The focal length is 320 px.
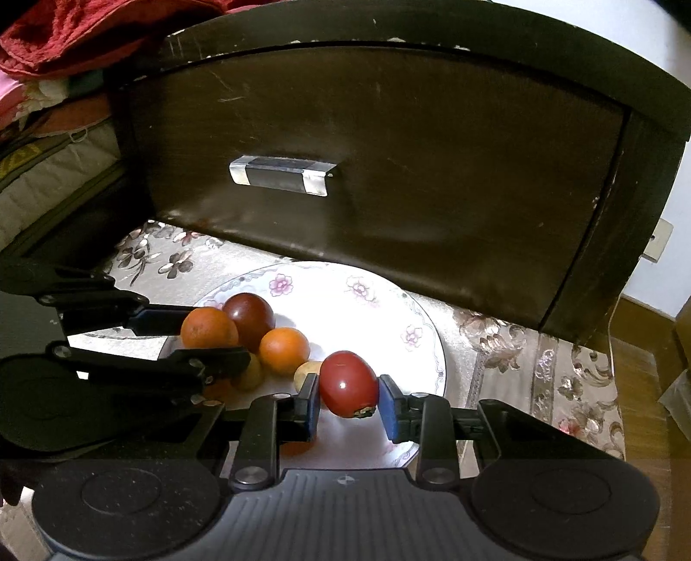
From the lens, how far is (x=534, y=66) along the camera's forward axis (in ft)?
0.371

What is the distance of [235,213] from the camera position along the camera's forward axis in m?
0.289

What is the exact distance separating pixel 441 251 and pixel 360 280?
0.208 feet

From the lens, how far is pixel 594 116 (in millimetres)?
114

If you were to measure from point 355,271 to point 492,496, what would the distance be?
0.661ft

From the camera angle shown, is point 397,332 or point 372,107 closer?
point 372,107

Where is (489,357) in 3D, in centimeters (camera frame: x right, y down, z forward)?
(10.2, 3.9, 21.4)

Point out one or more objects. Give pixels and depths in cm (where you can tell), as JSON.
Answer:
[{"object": "clear handle", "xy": [283, 174]}, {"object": "floral cloth", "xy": [539, 375], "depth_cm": 20.1}, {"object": "white floral plate", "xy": [345, 294], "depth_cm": 23.8}, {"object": "red tomato", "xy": [347, 383], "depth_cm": 13.3}, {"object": "small yellowish fruit", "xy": [307, 369]}, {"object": "dark red fruit", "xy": [253, 314], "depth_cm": 19.7}]

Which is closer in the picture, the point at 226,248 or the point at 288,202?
the point at 288,202

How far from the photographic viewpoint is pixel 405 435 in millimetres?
99

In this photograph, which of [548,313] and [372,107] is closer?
[372,107]

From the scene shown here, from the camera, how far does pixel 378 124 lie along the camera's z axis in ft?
0.591

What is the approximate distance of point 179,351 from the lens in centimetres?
12.8

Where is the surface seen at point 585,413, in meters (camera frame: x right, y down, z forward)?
(0.171, 0.079, 0.174)

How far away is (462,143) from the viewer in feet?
0.544

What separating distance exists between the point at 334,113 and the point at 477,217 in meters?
0.117

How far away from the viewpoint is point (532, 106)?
0.131m

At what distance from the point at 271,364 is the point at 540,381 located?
18.8cm
